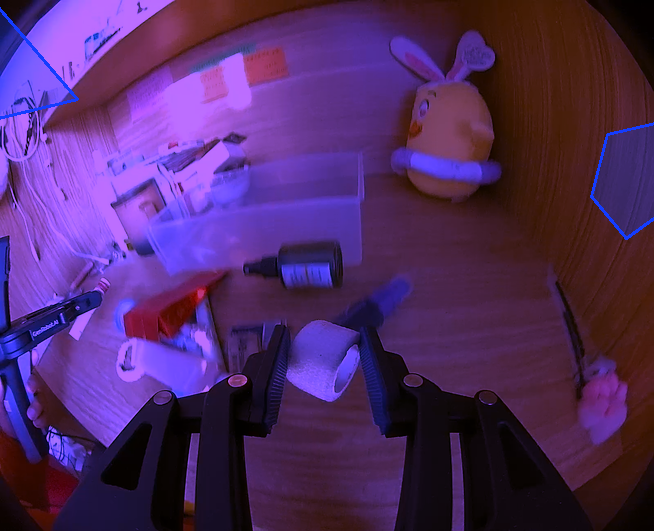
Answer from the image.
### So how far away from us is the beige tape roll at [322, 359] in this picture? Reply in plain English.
Estimated at 10.3 cm.

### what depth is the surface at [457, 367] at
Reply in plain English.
About 14.8 cm from the camera.

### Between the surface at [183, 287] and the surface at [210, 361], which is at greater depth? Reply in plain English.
That's the surface at [183, 287].

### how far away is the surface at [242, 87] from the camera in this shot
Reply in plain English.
About 35.6 cm.

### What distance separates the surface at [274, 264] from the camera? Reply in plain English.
I'd estimate 22.6 cm.

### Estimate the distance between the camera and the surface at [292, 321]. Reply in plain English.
20.8 cm or so.

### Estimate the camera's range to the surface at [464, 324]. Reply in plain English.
It's about 17.3 cm away.

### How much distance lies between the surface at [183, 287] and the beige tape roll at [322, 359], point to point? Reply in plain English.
approx 19.1 cm

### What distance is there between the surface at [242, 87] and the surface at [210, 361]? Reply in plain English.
Looks like 45.1 cm.

